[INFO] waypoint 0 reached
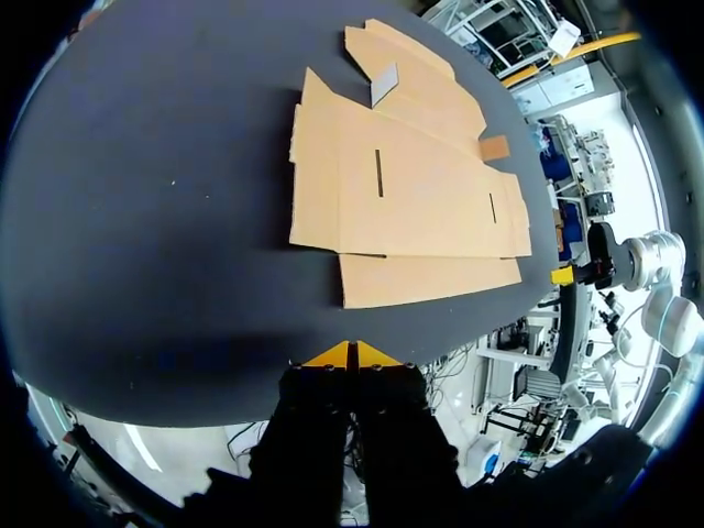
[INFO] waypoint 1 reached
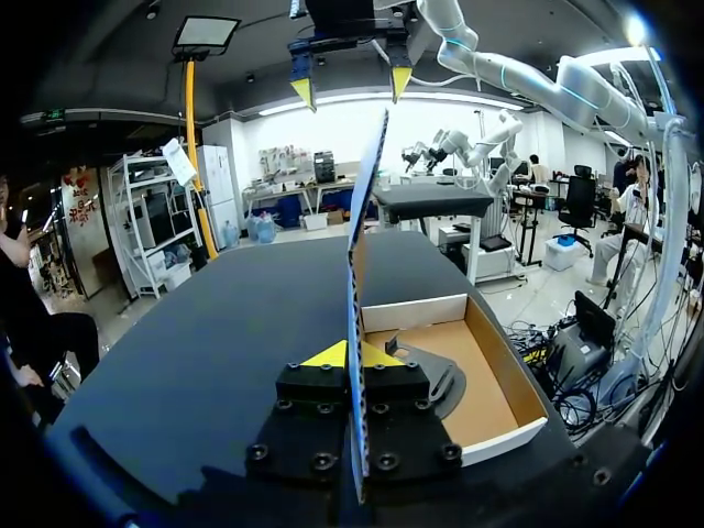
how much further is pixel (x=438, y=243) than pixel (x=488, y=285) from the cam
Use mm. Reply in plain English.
It's 568mm farther away.
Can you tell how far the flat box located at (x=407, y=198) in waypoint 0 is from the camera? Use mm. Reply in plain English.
Its depth is about 191mm.
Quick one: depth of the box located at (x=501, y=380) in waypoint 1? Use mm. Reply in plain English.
About 169mm.
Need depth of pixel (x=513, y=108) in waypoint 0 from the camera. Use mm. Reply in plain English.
Around 480mm.
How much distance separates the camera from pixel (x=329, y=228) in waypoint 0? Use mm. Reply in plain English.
I'd estimate 147mm.
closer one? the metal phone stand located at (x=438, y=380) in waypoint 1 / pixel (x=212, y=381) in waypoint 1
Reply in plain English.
The metal phone stand located at (x=438, y=380) in waypoint 1 sits closer.
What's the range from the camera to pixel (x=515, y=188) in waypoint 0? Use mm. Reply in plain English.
Estimated at 290mm.
